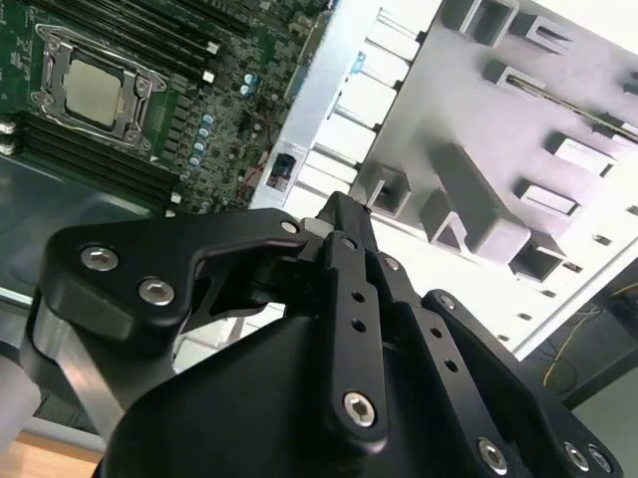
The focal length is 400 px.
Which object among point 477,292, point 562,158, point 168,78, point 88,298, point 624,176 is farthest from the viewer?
point 477,292

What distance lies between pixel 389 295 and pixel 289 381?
1.82 inches

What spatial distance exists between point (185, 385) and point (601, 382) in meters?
2.106

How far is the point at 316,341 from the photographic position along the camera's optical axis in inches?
3.24

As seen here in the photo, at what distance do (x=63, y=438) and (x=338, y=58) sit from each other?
3.674ft

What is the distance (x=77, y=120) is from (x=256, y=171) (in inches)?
6.24

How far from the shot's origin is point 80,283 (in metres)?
0.066

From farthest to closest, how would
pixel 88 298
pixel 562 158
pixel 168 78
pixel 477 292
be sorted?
1. pixel 477 292
2. pixel 562 158
3. pixel 168 78
4. pixel 88 298

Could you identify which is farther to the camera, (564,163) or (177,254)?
(564,163)

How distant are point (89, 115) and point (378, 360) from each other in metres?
0.345

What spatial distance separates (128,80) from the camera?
31.3cm

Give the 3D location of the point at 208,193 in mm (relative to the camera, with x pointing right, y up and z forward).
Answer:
(-102, 41, 370)

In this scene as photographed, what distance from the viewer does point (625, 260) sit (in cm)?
41.3

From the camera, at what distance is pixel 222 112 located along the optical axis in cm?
32.9

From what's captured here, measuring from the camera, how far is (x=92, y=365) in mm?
67

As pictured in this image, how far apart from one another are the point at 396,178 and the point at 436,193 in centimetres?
4.5

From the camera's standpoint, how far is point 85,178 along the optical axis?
36.4 cm

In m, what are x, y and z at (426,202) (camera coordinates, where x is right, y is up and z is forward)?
(0.105, 0.033, 0.380)

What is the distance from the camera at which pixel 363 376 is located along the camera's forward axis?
2.77 inches

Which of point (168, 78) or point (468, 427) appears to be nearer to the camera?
point (468, 427)

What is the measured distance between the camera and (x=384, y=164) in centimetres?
36.1

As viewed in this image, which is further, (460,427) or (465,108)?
(465,108)

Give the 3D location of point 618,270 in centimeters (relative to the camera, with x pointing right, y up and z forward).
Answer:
(32.4, -3.6, 42.0)
